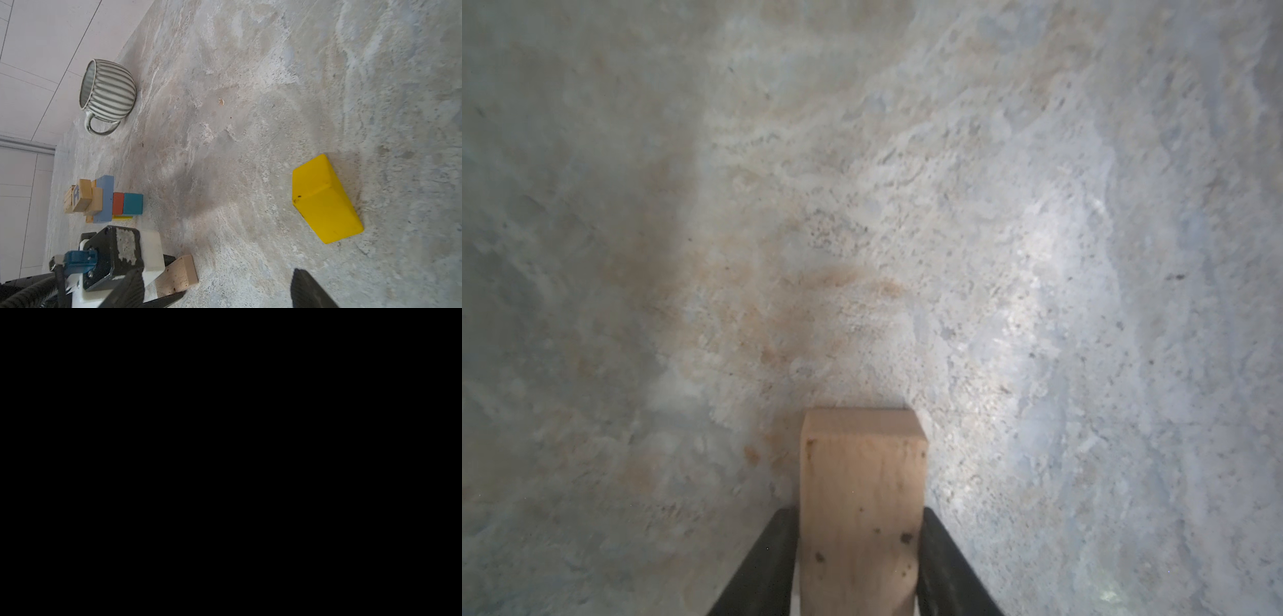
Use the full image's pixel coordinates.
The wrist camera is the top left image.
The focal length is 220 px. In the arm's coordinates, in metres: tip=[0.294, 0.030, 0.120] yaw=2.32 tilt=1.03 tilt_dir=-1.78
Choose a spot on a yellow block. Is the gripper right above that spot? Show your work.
Yellow block: pixel (326, 199)
Going straight down, the gripper lands at: (311, 259)
Error right in the image ≈ 0.025 m
Error up in the image ≈ 0.037 m
Image right, in the arm's axes = (cos(yaw), sin(yaw)) = (cos(2.32), sin(2.32)) = (-0.681, 0.732)
Image up, in the arm's axes = (-sin(yaw), cos(yaw)) = (-0.732, -0.681)
Move = error right × image right + error up × image up = 0.025 × (-0.681, 0.732) + 0.037 × (-0.732, -0.681) = (-0.044, -0.007) m
Goal = tip + move = (0.294, 0.030) + (-0.044, -0.007) = (0.250, 0.023) m
Distance to move = √((-0.044)² + (-0.007)²) = 0.045 m
Lined up (within 0.02 m)? 0.045 ≥ 0.02, so no
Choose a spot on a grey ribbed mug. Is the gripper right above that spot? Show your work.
Grey ribbed mug: pixel (108, 95)
Going straight down, the gripper lands at: (311, 259)
Error right in the image ≈ -0.285 m
Error up in the image ≈ 0.225 m
Image right, in the arm's axes = (cos(yaw), sin(yaw)) = (cos(2.32), sin(2.32)) = (-0.681, 0.732)
Image up, in the arm's axes = (-sin(yaw), cos(yaw)) = (-0.732, -0.681)
Move = error right × image right + error up × image up = -0.285 × (-0.681, 0.732) + 0.225 × (-0.732, -0.681) = (0.029, -0.362) m
Goal = tip + move = (0.294, 0.030) + (0.029, -0.362) = (0.323, -0.332) m
Distance to move = √(0.029² + (-0.362)²) = 0.363 m
Lined up (within 0.02 m)? 0.363 ≥ 0.02, so no
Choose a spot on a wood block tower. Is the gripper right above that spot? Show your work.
Wood block tower: pixel (104, 199)
Going straight down, the gripper lands at: (311, 259)
Error right in the image ≈ -0.251 m
Error up in the image ≈ 0.062 m
Image right, in the arm's axes = (cos(yaw), sin(yaw)) = (cos(2.32), sin(2.32)) = (-0.681, 0.732)
Image up, in the arm's axes = (-sin(yaw), cos(yaw)) = (-0.732, -0.681)
Move = error right × image right + error up × image up = -0.251 × (-0.681, 0.732) + 0.062 × (-0.732, -0.681) = (0.126, -0.226) m
Goal = tip + move = (0.294, 0.030) + (0.126, -0.226) = (0.420, -0.196) m
Distance to move = √(0.126² + (-0.226)²) = 0.259 m
Lined up (within 0.02 m)? 0.259 ≥ 0.02, so no
